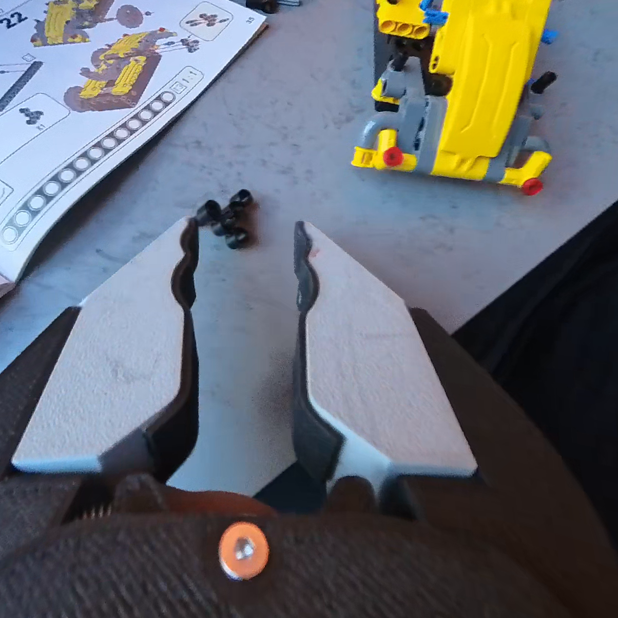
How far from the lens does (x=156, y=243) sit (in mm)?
110

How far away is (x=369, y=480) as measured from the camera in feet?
0.228

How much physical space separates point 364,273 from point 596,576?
66 mm

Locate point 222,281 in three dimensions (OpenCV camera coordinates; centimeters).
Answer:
(-3.7, -1.3, 16.7)

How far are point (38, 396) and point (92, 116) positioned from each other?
0.480ft

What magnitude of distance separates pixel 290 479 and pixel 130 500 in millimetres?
107

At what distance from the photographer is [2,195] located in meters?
0.141

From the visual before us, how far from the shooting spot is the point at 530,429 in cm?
7.7

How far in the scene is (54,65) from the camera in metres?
0.166

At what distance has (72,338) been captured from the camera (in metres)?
0.080

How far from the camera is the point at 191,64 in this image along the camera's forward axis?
18.8 centimetres

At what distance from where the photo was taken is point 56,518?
55 millimetres

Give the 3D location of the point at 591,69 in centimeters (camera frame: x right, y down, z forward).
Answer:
(15.9, -14.1, 25.2)

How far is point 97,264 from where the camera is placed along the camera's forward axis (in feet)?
0.510

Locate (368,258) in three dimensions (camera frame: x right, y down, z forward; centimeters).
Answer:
(2.4, -2.4, 18.6)
